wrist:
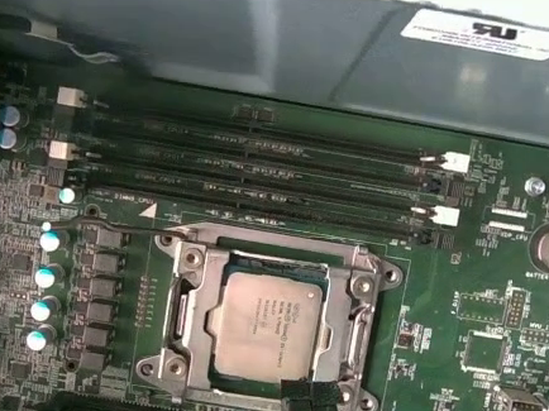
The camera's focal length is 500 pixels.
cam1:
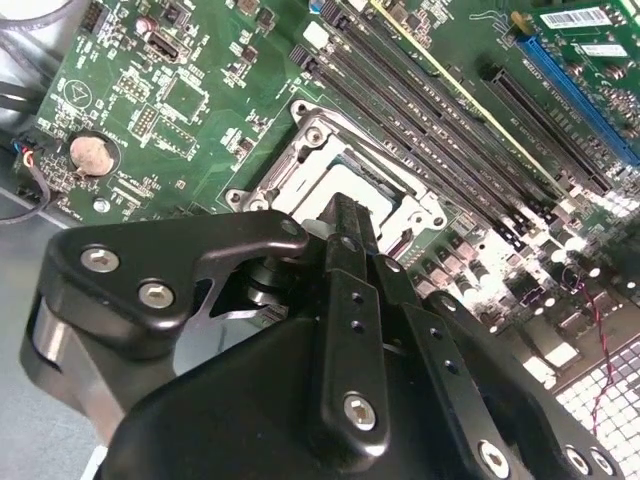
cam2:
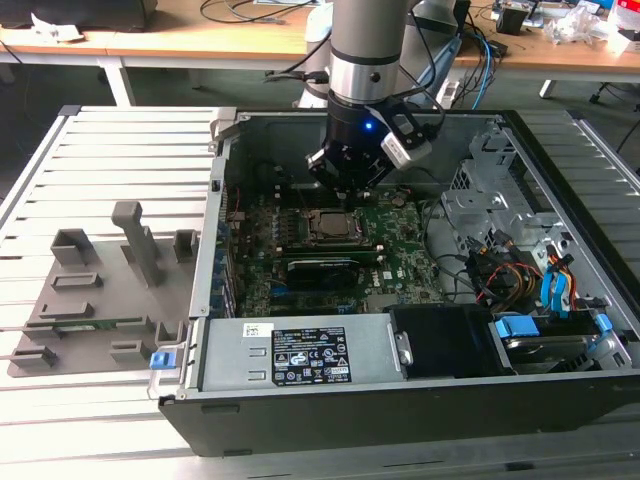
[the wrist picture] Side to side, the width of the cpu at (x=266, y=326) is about 1.7 inches.
